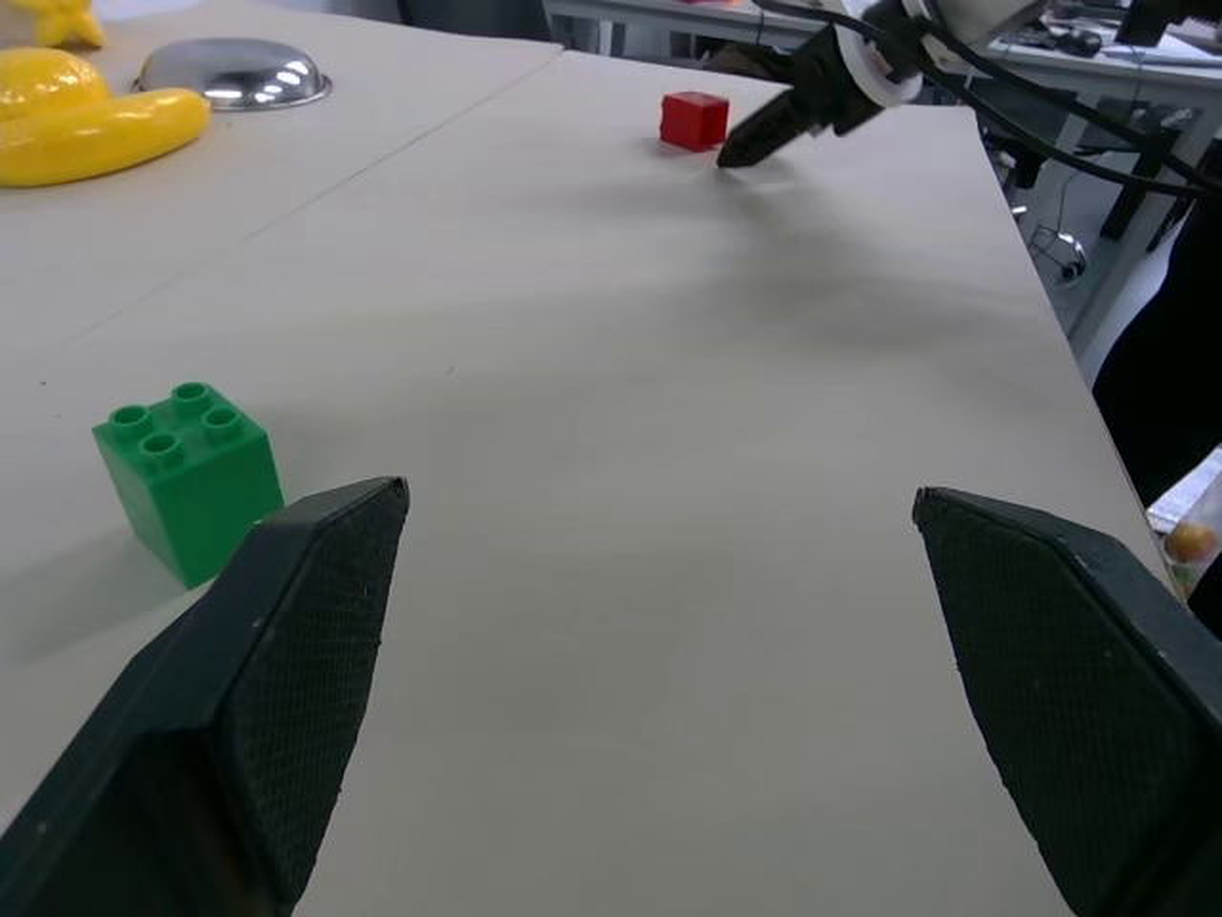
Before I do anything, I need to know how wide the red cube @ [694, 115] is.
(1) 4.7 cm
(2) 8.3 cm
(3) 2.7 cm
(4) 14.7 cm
1
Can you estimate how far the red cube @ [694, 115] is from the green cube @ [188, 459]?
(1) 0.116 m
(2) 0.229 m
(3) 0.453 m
3
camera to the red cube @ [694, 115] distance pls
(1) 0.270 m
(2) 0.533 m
2
